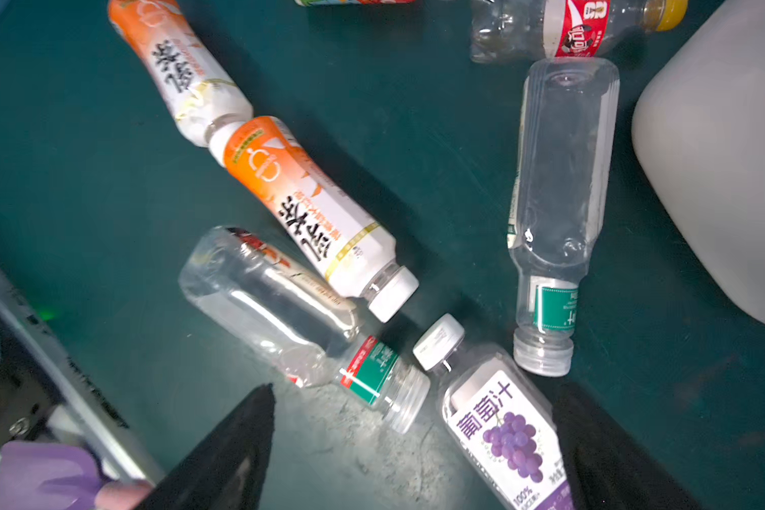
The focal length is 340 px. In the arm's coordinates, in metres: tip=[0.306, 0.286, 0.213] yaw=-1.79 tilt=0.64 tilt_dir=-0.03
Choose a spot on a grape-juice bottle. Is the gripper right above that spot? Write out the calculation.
Grape-juice bottle: pixel (504, 444)
Spot straight below the gripper: (437, 311)
Offset right in the image ≈ 0.045 m
Offset up in the image ≈ -0.078 m
Image right, in the arm's axes = (cos(yaw), sin(yaw)) = (cos(-1.79), sin(-1.79)) = (-0.217, -0.976)
Image up, in the arm's axes = (-sin(yaw), cos(yaw)) = (0.976, -0.217)
Move = offset right × image right + offset up × image up = 0.045 × (-0.217, -0.976) + (-0.078) × (0.976, -0.217) = (-0.086, -0.027) m
New position = tip + move = (0.306, 0.286) + (-0.086, -0.027) = (0.220, 0.259) m
Distance to move = √((-0.086)² + (-0.027)²) = 0.090 m
Lined up (within 0.02 m)? 0.090 ≥ 0.02, so no
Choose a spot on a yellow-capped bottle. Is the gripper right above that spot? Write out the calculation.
Yellow-capped bottle: pixel (577, 11)
Spot straight below the gripper: (437, 311)
Offset right in the image ≈ 0.107 m
Offset up in the image ≈ 0.204 m
Image right, in the arm's axes = (cos(yaw), sin(yaw)) = (cos(-1.79), sin(-1.79)) = (-0.217, -0.976)
Image up, in the arm's axes = (-sin(yaw), cos(yaw)) = (0.976, -0.217)
Move = offset right × image right + offset up × image up = 0.107 × (-0.217, -0.976) + 0.204 × (0.976, -0.217) = (0.176, -0.149) m
New position = tip + move = (0.306, 0.286) + (0.176, -0.149) = (0.482, 0.137) m
Distance to move = √(0.176² + (-0.149)²) = 0.231 m
Lined up (within 0.02 m)? 0.231 ≥ 0.02, so no
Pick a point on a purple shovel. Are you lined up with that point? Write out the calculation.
Purple shovel: pixel (39, 486)
Spot straight below the gripper: (437, 311)
Offset right in the image ≈ -0.358 m
Offset up in the image ≈ -0.146 m
Image right, in the arm's axes = (cos(yaw), sin(yaw)) = (cos(-1.79), sin(-1.79)) = (-0.217, -0.976)
Image up, in the arm's axes = (-sin(yaw), cos(yaw)) = (0.976, -0.217)
Move = offset right × image right + offset up × image up = -0.358 × (-0.217, -0.976) + (-0.146) × (0.976, -0.217) = (-0.065, 0.381) m
New position = tip + move = (0.306, 0.286) + (-0.065, 0.381) = (0.241, 0.667) m
Distance to move = √((-0.065)² + 0.381²) = 0.387 m
Lined up (within 0.02 m)? 0.387 ≥ 0.02, so no
